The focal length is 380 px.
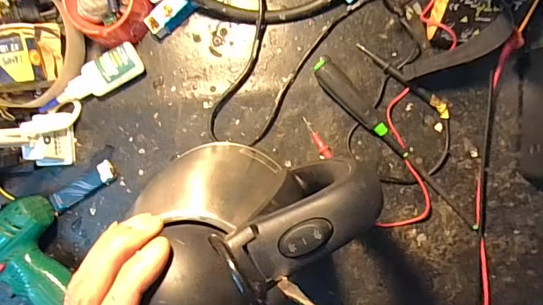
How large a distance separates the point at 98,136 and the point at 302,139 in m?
0.23

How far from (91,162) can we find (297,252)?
311 mm

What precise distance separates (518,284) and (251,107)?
0.33 m

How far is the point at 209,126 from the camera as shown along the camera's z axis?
16.72 inches

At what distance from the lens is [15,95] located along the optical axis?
16.79 inches

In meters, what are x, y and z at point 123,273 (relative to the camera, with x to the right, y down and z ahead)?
(-0.074, 0.061, 0.190)

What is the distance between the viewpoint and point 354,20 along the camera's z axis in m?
0.42

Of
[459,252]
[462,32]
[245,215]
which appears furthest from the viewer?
[459,252]

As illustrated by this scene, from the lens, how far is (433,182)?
416 millimetres

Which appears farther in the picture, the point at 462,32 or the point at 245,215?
the point at 462,32

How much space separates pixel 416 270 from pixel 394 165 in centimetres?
11.4

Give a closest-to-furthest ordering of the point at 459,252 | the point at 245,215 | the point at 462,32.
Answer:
the point at 245,215 < the point at 462,32 < the point at 459,252

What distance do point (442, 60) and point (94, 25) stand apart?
1.174 ft

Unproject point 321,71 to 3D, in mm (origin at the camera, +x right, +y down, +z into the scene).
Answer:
(50, -84, 395)

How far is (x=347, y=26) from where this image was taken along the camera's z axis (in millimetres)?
419

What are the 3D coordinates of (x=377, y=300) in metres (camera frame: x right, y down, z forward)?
(0.112, 0.158, 0.432)

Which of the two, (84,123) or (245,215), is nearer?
(245,215)

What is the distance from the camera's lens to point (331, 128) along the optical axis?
42.2cm

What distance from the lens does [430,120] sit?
0.42m

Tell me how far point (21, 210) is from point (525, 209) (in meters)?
0.53

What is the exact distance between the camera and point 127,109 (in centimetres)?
42.6

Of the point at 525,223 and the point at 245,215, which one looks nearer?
the point at 245,215

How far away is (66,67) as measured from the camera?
0.40 m
